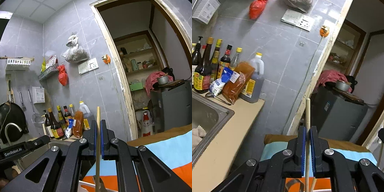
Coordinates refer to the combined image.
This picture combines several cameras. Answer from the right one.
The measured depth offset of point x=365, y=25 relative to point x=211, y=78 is 931mm.
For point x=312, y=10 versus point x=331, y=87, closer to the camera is point x=312, y=10.
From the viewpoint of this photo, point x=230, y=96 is 513mm away.
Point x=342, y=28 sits 1707mm from the camera.
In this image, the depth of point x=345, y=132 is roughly 1189mm.
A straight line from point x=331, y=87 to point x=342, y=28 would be 1192mm long.
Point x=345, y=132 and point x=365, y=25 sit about 1875mm from each other.
